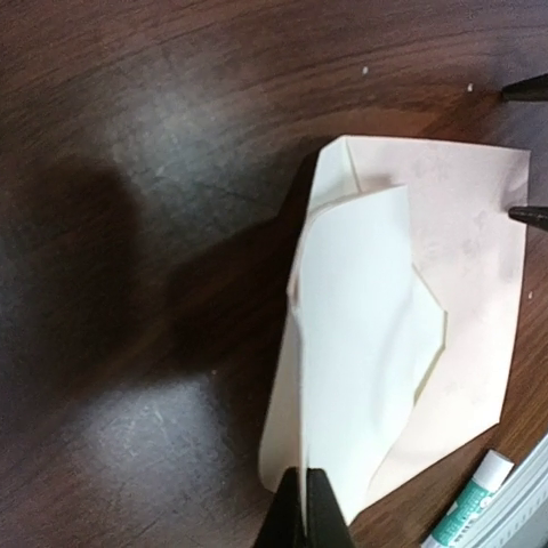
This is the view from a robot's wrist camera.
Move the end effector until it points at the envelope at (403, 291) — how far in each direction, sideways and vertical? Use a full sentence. The offset is 37 mm to the right and 26 mm up.
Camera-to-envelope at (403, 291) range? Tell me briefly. Estimated at 141 mm.
